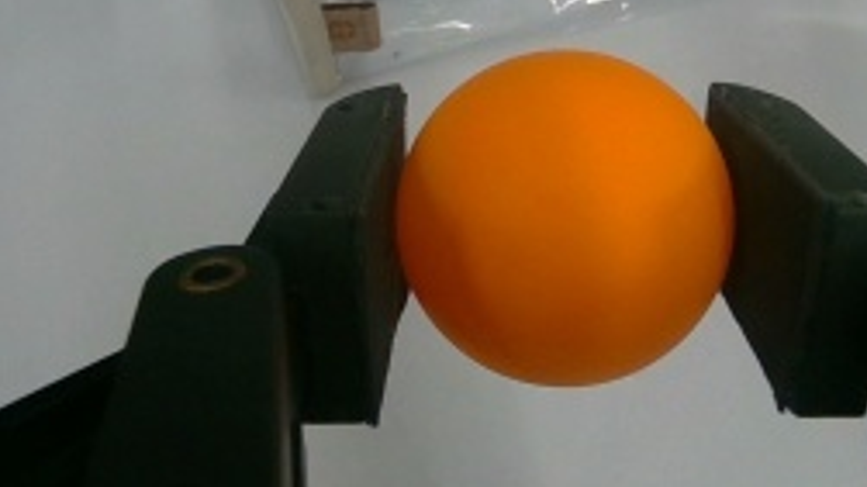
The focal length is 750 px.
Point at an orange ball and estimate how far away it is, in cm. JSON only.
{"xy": [564, 243], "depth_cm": 8.4}
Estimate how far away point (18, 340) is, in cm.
27.4
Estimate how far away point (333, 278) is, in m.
0.077
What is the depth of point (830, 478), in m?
0.262
